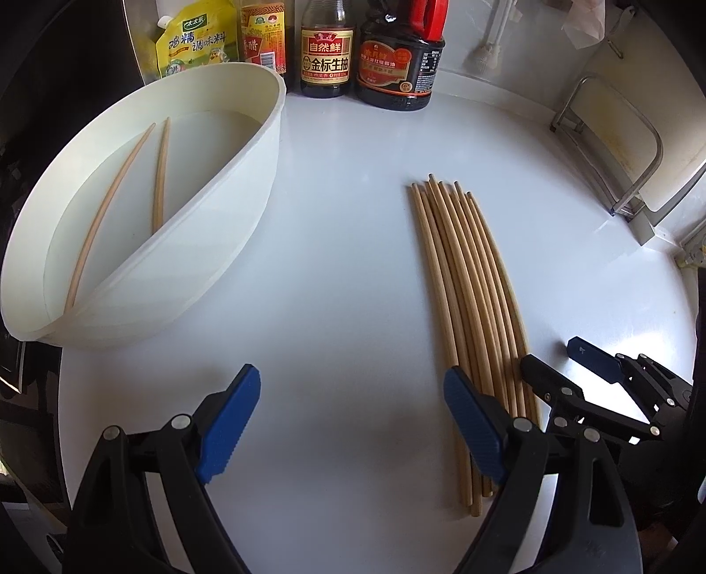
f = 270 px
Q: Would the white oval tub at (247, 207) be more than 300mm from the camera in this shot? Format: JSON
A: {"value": false}
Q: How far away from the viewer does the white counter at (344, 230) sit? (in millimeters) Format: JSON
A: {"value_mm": 189}
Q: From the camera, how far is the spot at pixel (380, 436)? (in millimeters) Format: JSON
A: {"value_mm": 135}
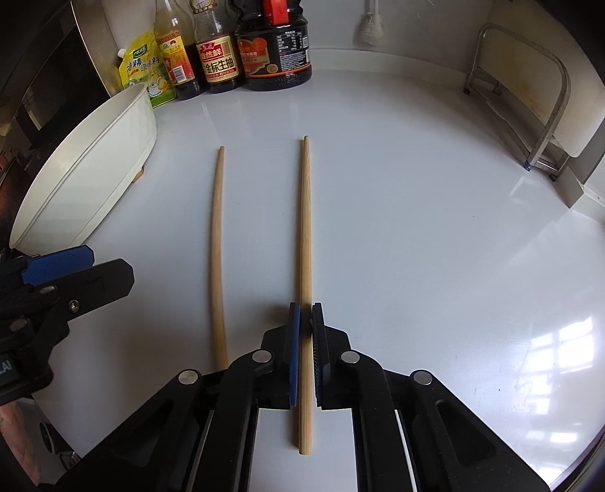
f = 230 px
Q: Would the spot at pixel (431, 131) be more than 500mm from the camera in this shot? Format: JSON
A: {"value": false}
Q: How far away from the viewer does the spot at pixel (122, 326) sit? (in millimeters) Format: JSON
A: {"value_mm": 133}
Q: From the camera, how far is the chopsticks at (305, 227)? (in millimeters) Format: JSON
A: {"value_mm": 155}
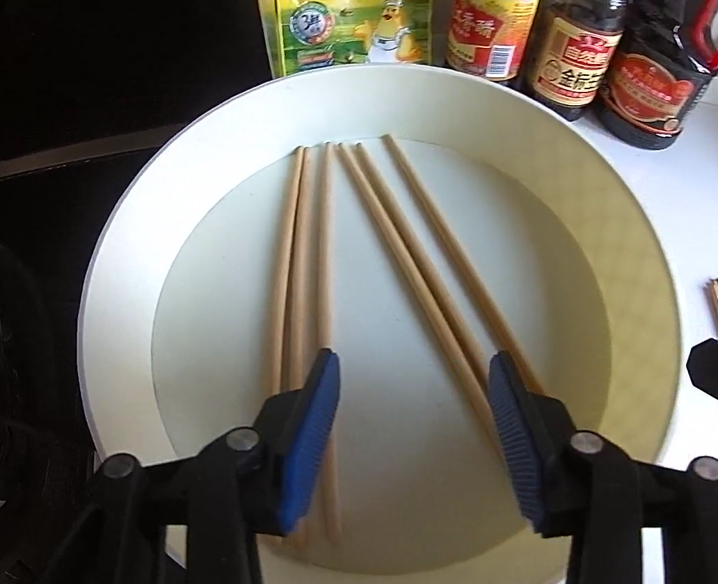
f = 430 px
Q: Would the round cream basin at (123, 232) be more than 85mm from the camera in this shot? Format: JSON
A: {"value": true}
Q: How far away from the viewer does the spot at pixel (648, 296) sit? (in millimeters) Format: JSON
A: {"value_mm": 183}
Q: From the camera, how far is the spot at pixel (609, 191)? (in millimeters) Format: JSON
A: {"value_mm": 203}
